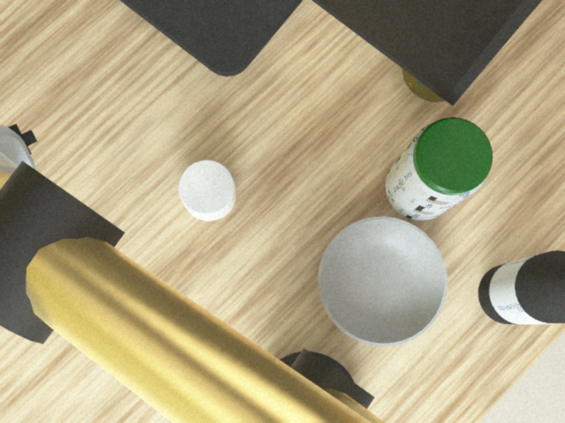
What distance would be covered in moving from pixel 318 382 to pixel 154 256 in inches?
9.22

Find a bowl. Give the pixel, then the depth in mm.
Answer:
(382, 281), 770 mm

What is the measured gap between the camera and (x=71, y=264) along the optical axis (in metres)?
0.41

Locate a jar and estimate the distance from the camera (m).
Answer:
[439,168], 0.639 m

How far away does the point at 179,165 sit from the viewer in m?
0.79

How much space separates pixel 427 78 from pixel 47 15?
1.330ft

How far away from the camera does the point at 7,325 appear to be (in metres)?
0.42

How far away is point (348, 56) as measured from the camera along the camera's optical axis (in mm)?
809

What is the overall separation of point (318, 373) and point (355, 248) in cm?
17.7

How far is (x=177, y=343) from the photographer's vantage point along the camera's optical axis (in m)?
0.38

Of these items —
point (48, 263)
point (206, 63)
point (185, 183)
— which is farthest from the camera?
point (206, 63)

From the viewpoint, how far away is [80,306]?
0.40 m

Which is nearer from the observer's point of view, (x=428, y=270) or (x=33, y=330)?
(x=33, y=330)

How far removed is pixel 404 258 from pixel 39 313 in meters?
0.43

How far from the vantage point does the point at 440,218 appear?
30.91 inches

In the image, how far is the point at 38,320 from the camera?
0.43 metres

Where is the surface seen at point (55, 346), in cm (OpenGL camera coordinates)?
(-22.2, -13.2, -75.7)

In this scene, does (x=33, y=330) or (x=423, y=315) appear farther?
(x=423, y=315)

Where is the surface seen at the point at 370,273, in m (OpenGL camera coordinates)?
(0.087, -0.062, -0.771)
